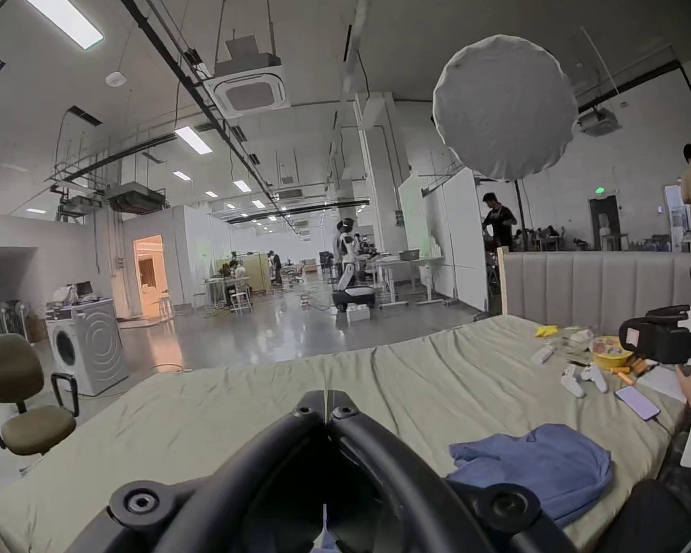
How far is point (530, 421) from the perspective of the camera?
19.87 inches

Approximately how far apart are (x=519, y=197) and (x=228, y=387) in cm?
205.3

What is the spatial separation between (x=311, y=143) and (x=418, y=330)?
7.017 meters

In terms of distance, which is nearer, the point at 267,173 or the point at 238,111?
the point at 238,111

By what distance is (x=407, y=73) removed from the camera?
16.536ft

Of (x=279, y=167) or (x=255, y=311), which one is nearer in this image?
(x=255, y=311)

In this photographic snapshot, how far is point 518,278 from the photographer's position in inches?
48.68

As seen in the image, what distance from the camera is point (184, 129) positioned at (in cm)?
344.2

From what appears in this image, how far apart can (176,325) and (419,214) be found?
515.8 centimetres

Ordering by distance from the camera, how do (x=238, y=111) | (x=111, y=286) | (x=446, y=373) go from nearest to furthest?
(x=446, y=373) → (x=238, y=111) → (x=111, y=286)

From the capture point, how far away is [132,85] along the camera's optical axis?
3314 millimetres

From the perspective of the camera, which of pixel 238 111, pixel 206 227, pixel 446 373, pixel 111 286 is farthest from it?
pixel 206 227

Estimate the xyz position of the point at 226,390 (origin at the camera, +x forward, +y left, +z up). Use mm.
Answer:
(904, 454, -446)

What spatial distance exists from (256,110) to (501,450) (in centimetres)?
430.3

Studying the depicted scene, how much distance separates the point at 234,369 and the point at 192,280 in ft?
20.551

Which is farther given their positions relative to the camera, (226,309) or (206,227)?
(206,227)

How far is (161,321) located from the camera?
5229 mm

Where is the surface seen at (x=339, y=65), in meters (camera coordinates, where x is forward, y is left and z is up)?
(4.650, 0.038, 4.616)

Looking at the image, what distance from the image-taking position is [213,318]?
5112 mm

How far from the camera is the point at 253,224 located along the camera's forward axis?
7462mm

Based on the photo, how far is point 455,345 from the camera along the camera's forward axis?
1086mm

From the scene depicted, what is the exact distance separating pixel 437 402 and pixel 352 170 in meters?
7.708

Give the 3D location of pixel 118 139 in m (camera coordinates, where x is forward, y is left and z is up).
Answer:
(4.592, 5.800, 3.618)
